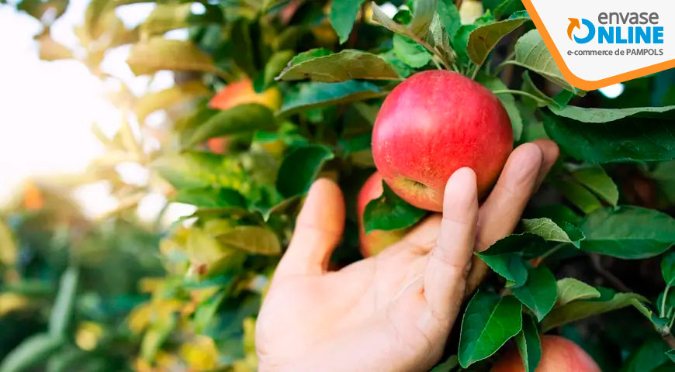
<question>What is the depth value of the green leaf near column 341, row 67? No need to be exact. Answer in a sentence.</question>
<answer>The green leaf near column 341, row 67 sits 43 centimetres from the camera.</answer>
<question>What is the depth value of the red apple near column 439, row 136? No need to be exact. Answer in a sentence.</question>
<answer>The red apple near column 439, row 136 sits 40 centimetres from the camera.</answer>
<question>What does the red apple near column 439, row 136 measure across? No need to be exact. Answer in a sentence.</question>
<answer>The breadth of the red apple near column 439, row 136 is about 8 centimetres.</answer>
